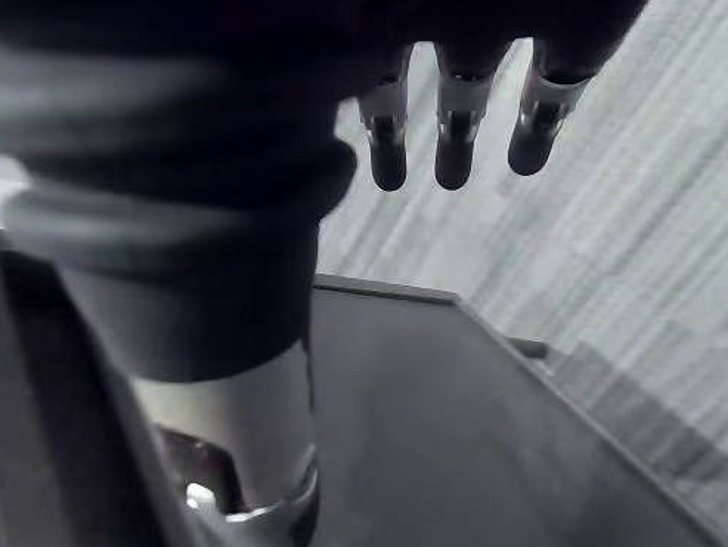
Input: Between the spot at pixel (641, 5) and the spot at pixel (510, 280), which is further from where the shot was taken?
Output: The spot at pixel (510, 280) sits farther back.
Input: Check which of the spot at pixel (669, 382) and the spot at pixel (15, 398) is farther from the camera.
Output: The spot at pixel (669, 382), I'd say.
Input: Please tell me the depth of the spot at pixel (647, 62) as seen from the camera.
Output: Somewhere near 579 millimeters.
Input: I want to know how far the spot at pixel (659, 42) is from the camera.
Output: Around 571 millimeters.
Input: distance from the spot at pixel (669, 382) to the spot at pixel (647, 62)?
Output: They're about 417 millimeters apart.
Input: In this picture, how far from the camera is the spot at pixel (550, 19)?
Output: Around 68 millimeters.
